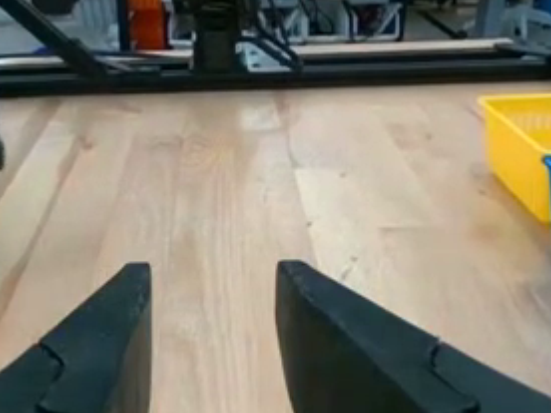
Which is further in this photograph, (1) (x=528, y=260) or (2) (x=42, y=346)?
(1) (x=528, y=260)

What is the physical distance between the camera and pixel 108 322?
0.078m

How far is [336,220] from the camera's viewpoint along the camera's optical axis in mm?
471

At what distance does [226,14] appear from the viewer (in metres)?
0.702

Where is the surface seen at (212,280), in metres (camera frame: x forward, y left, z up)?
(0.399, 0.040, -0.045)

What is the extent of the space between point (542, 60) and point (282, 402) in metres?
0.576

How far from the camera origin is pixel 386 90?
72.4 centimetres

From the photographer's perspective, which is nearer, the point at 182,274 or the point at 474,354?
the point at 474,354

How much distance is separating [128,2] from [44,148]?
2259 millimetres

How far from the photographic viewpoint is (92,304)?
8.3 cm

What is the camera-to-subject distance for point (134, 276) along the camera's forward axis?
0.095 meters

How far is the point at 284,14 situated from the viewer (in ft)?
7.517

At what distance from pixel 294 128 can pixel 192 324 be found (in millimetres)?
308

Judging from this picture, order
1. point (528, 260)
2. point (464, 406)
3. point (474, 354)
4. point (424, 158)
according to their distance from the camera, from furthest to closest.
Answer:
1. point (424, 158)
2. point (528, 260)
3. point (474, 354)
4. point (464, 406)

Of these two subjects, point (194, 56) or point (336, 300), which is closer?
point (336, 300)

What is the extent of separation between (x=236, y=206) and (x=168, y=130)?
170 mm

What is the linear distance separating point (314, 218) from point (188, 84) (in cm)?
31.1

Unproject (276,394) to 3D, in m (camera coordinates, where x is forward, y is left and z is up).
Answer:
(0.318, 0.001, -0.089)

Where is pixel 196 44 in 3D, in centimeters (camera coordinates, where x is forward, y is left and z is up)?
(71.7, 9.0, 18.2)

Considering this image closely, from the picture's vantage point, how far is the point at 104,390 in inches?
2.43

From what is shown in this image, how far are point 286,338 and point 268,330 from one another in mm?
264

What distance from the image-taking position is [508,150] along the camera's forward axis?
1.618ft

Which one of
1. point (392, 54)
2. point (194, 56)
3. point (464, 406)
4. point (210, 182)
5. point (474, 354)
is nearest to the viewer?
point (464, 406)
